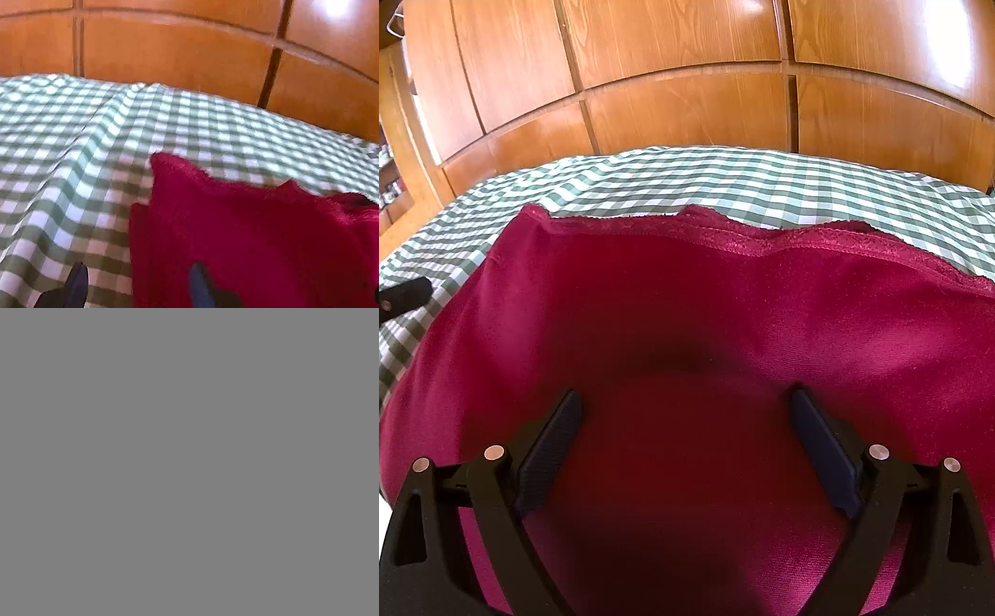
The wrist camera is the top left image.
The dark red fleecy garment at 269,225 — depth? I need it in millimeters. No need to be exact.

199

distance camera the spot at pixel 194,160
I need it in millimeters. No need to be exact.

301

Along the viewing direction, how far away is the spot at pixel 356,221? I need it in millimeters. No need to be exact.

227

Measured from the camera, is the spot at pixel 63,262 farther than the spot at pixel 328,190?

no

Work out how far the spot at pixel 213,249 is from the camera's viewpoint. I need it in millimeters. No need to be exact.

170

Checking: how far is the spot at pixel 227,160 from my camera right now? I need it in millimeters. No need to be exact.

313

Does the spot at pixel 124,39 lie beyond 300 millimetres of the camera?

yes

